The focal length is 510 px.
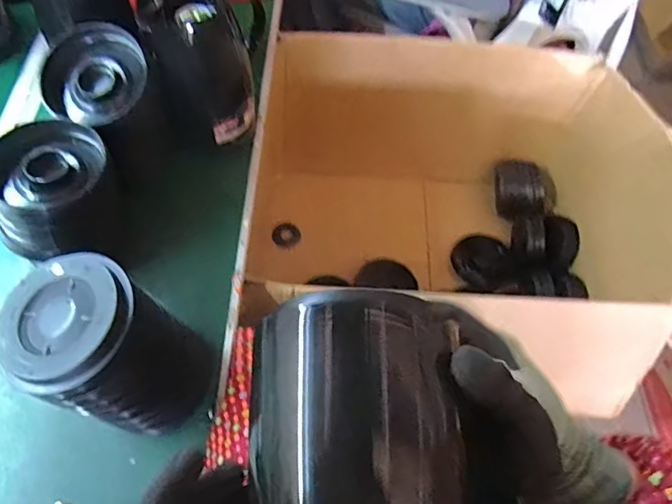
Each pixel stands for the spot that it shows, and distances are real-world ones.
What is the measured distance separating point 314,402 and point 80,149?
40.2cm

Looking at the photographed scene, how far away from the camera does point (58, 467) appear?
1.628 feet

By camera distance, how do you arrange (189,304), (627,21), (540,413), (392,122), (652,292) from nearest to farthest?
(540,413)
(189,304)
(652,292)
(392,122)
(627,21)

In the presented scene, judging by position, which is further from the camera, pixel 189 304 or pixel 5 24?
pixel 5 24

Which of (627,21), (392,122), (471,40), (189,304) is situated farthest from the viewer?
(627,21)

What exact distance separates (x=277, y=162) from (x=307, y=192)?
0.095 meters

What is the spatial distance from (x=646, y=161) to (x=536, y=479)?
737 mm

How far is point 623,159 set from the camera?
3.083 feet

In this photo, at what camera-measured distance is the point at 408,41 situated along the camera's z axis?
1010 millimetres

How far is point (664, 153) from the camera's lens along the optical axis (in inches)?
33.48

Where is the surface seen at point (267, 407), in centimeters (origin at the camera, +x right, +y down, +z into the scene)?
(-4.0, 8.9, 28.4)

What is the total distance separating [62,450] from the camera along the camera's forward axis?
19.75 inches

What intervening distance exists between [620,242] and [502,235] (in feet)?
0.811

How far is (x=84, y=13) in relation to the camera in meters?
0.639

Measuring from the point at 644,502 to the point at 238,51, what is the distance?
57.9 centimetres

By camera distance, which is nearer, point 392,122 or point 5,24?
point 5,24

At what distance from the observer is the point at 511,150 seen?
3.652 feet

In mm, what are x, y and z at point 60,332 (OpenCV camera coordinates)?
(-226, 66, 392)

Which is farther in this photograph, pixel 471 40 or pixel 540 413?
pixel 471 40

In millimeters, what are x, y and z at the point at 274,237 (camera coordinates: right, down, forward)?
(-139, -31, 1108)

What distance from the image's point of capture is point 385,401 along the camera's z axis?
0.939ft

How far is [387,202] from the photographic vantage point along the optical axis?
115.8 centimetres

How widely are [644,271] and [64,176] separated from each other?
841 mm
